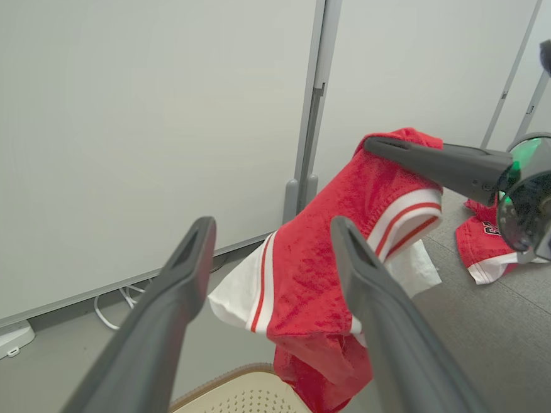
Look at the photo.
The hanging garment near (315, 269) lies at roughly 197 mm from the camera.
The distance between the lens and the spot at (100, 151) is 554 mm.
Depth comparison of the spot at (489, 358) and the spot at (50, 232): the farther is the spot at (50, 232).
The actual distance between the hanging garment near (315, 269) and the spot at (489, 358) is close to 362 mm.
The nearer to the camera, of the spot at (316, 129) and the spot at (472, 38), is the spot at (316, 129).
